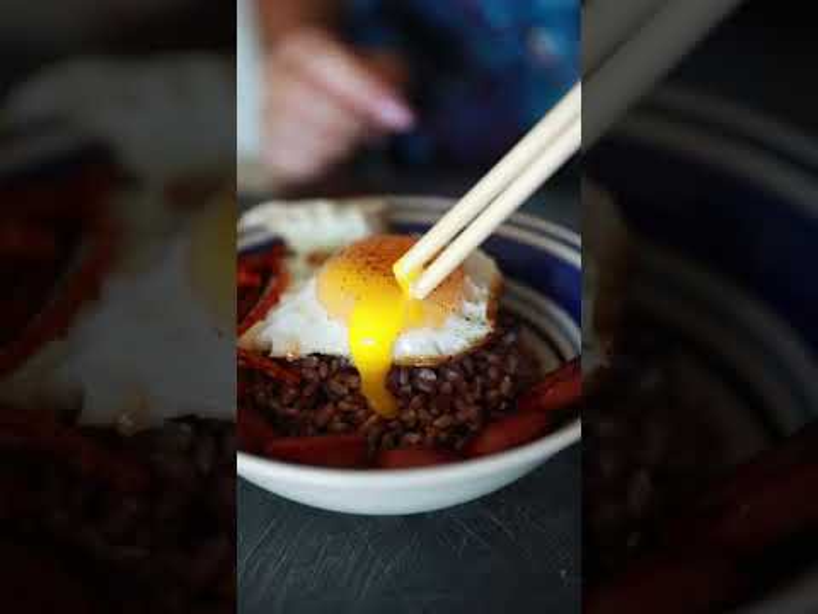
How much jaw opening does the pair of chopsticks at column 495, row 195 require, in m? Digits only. 0.019
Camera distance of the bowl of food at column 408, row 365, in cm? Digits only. 57.7
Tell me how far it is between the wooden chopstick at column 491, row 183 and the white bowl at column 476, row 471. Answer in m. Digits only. 0.126
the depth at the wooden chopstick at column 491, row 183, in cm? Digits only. 54.7
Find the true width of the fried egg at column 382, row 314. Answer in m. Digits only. 0.115
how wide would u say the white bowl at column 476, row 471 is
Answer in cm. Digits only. 16.1
